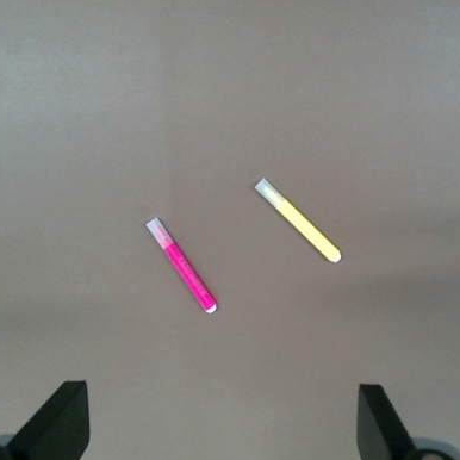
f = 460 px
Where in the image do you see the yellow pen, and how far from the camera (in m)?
(297, 222), 0.540 m
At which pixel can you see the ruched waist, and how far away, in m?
I can't spot any ruched waist.
